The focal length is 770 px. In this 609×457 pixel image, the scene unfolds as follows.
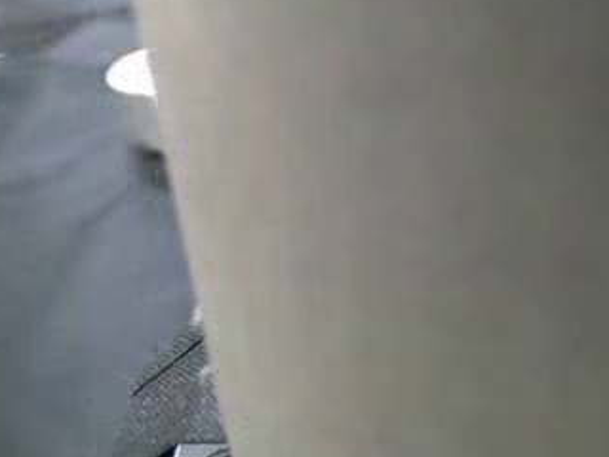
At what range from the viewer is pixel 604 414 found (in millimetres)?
51

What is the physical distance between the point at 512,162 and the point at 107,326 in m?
0.269

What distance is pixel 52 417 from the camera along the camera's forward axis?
267 millimetres

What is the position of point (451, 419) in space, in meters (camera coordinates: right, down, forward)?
(0.010, 0.013, 0.053)

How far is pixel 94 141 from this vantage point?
39.5 centimetres

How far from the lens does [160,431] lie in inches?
2.88

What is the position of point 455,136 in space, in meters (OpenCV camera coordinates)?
(0.008, -0.005, 0.042)

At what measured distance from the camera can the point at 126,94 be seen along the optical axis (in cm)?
37.1

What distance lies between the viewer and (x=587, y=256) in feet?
0.146

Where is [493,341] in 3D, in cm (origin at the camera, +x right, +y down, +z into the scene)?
(1.2, 0.7, 4.9)

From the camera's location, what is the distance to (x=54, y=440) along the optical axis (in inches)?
10.25

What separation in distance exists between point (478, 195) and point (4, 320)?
289 millimetres

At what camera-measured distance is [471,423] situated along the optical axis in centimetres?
5.3

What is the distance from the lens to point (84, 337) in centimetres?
29.3
